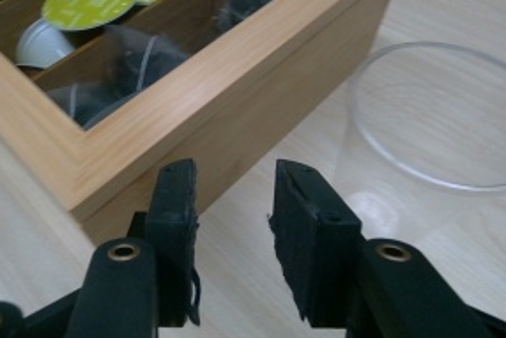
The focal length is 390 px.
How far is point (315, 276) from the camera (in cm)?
7.6
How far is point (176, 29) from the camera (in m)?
0.23
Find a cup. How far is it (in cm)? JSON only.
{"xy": [453, 142], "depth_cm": 16.9}
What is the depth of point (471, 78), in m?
0.15
